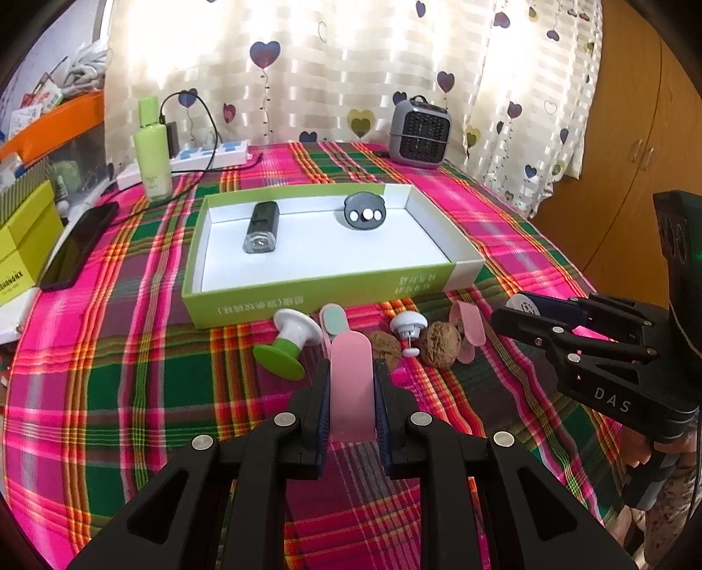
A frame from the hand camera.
the spot at pixel x=395, y=217 distance from viewpoint - 30.7 cm
depth reading for the spot at pixel x=570, y=317 - 13.6 cm
deeper object, the spot at pixel x=376, y=74 vs the spot at pixel x=379, y=238 - the spot at pixel x=376, y=74
distance the spot at pixel x=395, y=217 to the spot at pixel x=238, y=369 - 24.1 cm
estimated depth of the spot at pixel x=155, y=423 - 12.1 cm
nearest pick (the spot at pixel x=238, y=369, the spot at pixel x=154, y=168) - the spot at pixel x=238, y=369
